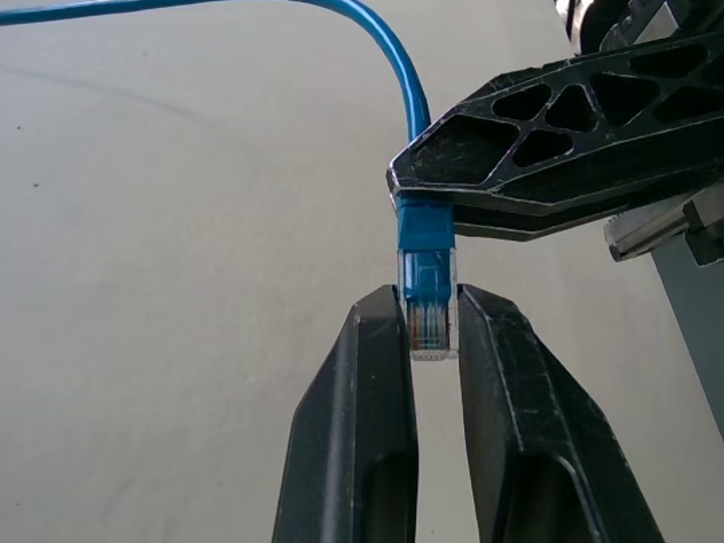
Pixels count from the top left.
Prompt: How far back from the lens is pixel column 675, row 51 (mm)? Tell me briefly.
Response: About 93 millimeters from the camera.

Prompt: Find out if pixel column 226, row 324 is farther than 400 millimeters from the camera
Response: No

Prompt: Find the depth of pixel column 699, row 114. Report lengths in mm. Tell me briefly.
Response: I'd say 91 millimeters.

